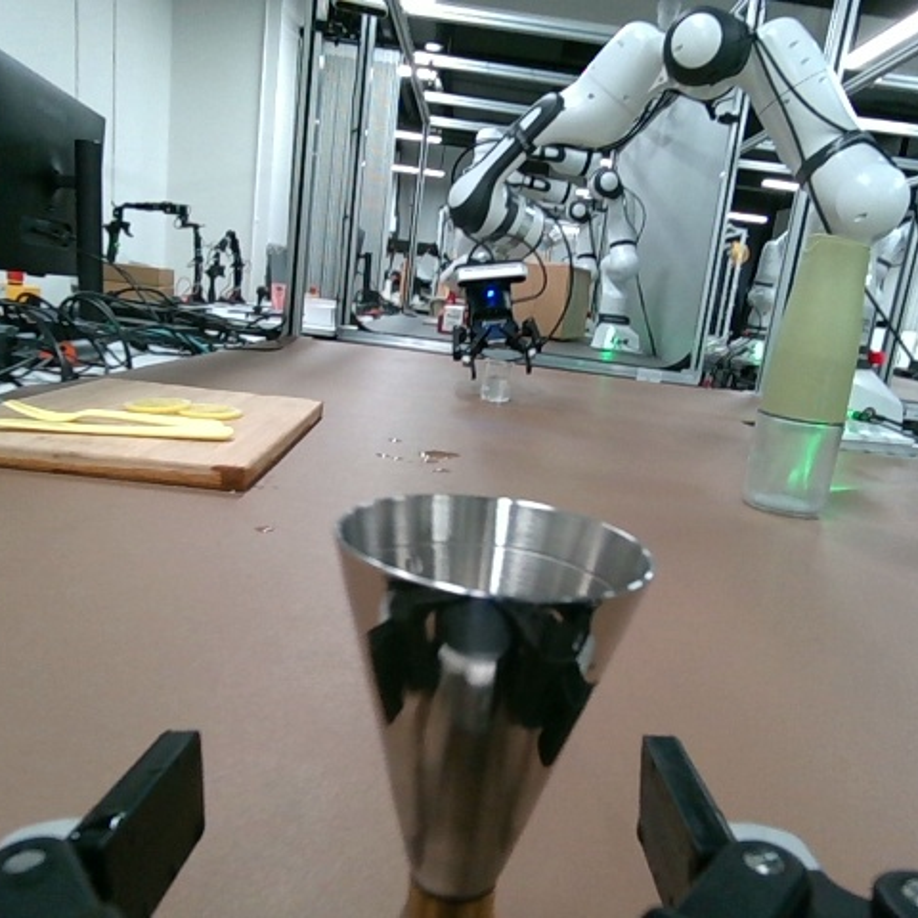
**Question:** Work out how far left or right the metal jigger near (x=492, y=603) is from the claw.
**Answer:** right by 0.014m

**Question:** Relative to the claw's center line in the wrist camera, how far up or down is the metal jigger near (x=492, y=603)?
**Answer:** up by 0.041m

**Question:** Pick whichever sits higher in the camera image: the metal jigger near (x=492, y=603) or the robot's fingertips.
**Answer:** the metal jigger near (x=492, y=603)

